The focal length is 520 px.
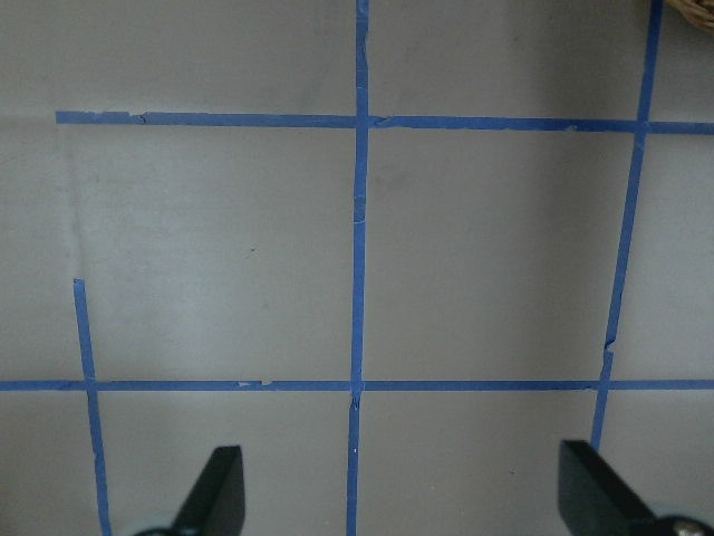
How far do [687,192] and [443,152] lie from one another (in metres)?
0.219

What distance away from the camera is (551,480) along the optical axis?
1.695 feet

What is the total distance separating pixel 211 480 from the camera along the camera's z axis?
0.408ft

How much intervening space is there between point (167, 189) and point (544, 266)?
334mm

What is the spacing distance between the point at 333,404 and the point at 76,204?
0.286 m

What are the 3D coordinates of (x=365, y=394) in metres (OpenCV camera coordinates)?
(0.001, 0.123, 0.486)

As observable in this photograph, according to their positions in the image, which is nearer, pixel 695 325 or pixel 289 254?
pixel 289 254

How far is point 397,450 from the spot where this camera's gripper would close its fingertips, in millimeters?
364

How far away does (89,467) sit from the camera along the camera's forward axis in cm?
49.6

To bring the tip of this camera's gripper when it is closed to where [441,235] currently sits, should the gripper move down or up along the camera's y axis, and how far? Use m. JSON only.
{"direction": "up", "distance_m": 0.086}

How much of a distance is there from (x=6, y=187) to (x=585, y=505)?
1.580ft

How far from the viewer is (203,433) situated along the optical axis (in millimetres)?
490

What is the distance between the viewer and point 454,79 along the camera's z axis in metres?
0.420

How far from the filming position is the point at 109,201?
0.435 meters

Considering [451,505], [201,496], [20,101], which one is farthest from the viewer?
[451,505]

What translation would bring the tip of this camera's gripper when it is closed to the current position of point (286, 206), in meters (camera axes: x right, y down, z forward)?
(-0.077, -0.110, 0.281)

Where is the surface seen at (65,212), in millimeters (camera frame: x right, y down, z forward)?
(-253, -44, 436)

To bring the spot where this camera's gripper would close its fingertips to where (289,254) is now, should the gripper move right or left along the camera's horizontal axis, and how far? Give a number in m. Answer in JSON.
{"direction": "left", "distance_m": 0.076}

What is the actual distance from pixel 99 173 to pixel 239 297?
0.507 feet

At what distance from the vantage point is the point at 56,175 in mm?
428

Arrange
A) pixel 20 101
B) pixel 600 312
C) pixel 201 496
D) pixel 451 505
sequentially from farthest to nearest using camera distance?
pixel 451 505 → pixel 600 312 → pixel 20 101 → pixel 201 496

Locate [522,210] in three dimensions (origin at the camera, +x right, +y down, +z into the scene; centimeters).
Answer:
(13.8, -4.7, 44.8)

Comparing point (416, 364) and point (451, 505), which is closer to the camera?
point (416, 364)

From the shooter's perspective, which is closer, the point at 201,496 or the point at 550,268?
the point at 201,496

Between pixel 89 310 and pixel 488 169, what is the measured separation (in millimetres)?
370

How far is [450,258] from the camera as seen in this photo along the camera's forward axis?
457 millimetres

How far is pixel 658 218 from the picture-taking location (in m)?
0.454
